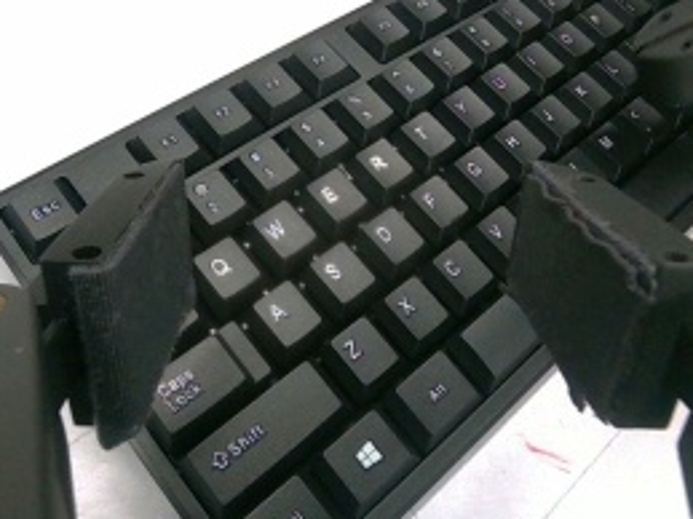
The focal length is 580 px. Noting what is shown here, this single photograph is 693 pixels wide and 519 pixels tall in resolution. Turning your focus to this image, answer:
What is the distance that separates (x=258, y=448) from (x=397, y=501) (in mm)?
35

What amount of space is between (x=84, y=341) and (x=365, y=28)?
154 millimetres

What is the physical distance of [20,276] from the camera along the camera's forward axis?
0.140 metres

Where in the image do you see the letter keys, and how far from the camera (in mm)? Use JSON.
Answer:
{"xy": [421, 132], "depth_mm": 179}

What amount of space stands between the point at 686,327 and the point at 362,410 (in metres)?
0.082

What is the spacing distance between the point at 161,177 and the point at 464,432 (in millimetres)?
98

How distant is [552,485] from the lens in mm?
160

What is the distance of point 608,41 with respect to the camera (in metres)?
0.217

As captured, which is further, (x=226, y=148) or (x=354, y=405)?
(x=226, y=148)

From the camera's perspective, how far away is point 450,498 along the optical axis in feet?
0.503

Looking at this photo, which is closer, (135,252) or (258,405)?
(135,252)

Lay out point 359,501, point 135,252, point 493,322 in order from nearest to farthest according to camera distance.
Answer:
point 135,252 → point 359,501 → point 493,322

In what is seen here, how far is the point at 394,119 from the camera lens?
0.181 metres

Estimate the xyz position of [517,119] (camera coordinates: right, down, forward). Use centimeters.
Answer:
(5.5, -4.6, 19.2)

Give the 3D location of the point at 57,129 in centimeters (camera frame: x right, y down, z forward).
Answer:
(-9.2, -4.1, 17.8)

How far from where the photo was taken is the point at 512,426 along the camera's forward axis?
6.52 inches

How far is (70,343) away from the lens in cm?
7.5

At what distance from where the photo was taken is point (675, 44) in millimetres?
168
